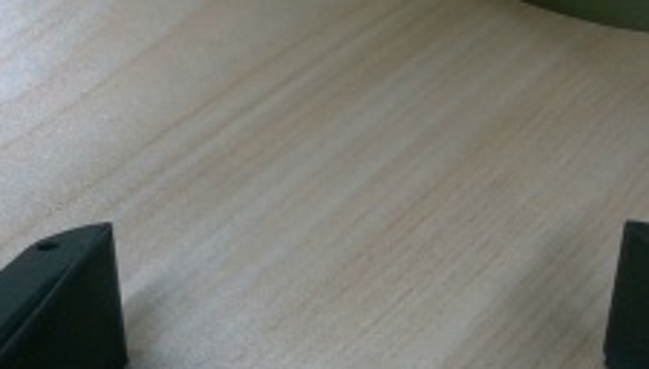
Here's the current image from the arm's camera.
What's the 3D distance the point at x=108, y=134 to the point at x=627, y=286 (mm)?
It's about 95 mm.
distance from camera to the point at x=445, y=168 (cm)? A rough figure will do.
Somewhere near 12 cm.
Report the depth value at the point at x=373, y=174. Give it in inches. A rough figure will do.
Approximately 5 in.
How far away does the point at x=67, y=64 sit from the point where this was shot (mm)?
Looks like 132 mm.
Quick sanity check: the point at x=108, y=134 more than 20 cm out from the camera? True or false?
False.
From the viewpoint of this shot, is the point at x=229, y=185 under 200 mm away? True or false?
True.
